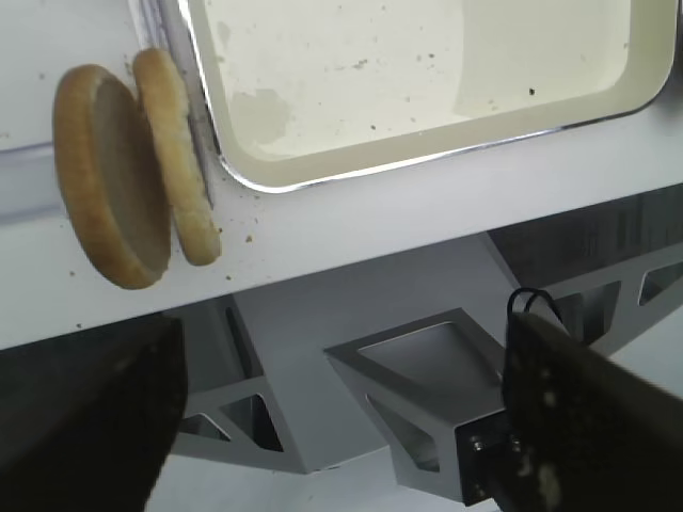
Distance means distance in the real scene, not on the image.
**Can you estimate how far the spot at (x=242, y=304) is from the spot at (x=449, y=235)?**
35.8 cm

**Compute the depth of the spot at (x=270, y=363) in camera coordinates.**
54.3 cm

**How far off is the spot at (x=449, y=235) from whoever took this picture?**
32.0 cm

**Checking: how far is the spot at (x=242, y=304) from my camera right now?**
61.6 cm

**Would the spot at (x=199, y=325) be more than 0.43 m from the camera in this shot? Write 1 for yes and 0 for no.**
1

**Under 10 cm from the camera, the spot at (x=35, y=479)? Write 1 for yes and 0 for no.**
1

